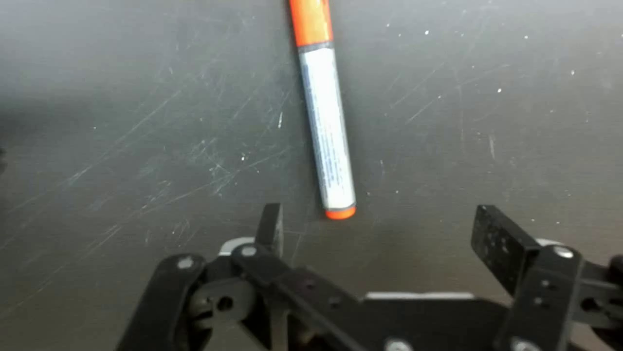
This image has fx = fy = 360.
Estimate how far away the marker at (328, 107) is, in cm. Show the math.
Physical size ≈ 1.9 cm
Edge pixels: (307, 111), (342, 105)
Size in pixels = sqrt((342 - 307)^2 + (111 - 105)^2) = 36 px
Distance = focal length * physical size / size in pixels = 360 * 1.9 / 36 = 19.0 cm
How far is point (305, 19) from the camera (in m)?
0.17
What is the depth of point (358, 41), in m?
0.19
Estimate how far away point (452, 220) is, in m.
0.23
